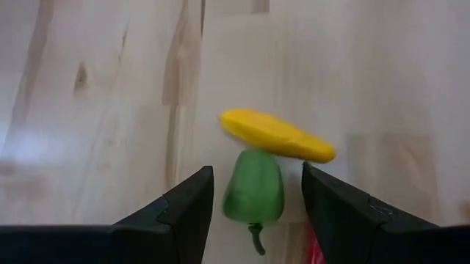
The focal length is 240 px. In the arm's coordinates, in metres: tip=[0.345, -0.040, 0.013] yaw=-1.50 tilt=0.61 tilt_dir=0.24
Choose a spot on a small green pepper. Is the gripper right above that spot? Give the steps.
Small green pepper: at (252, 192)
Where the gripper would land: (259, 175)
Error right in the picture ≈ -0.002 m
Error up in the picture ≈ -0.007 m
Picture right, in the arm's axes = (cos(yaw), sin(yaw)) = (cos(-1.50), sin(-1.50)) = (0.071, -0.997)
Picture up, in the arm's axes = (-sin(yaw), cos(yaw)) = (0.997, 0.071)
Move = error right × picture right + error up × picture up = -0.002 × (0.071, -0.997) + (-0.007) × (0.997, 0.071) = (-0.007, 0.001) m
Goal = tip + move = (0.345, -0.040) + (-0.007, 0.001) = (0.338, -0.039) m
Length of the move = √((-0.007)² + 0.001²) = 0.007 m
Lined up (within 0.02 m)? 0.007 < 0.02, so yes
